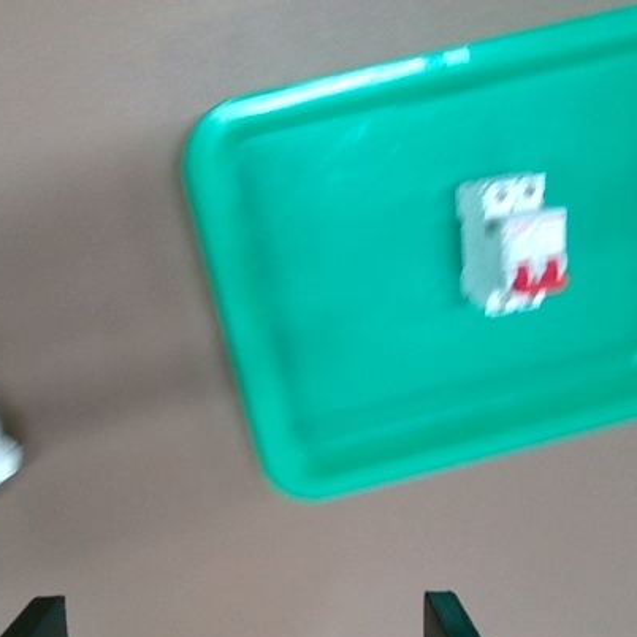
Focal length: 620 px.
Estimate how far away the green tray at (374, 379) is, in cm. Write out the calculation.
Actual size ≈ 26.5 cm
Edges: (453, 48), (547, 441)
Apparent size = √((547 - 453)² + (441 - 48)²) = 404 px
Depth = focal length × actual size / apparent size = 620 × 26.5 / 404 = 40.7 cm
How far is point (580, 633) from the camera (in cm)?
55.9
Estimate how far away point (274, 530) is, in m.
0.472
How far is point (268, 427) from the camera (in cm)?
40.9
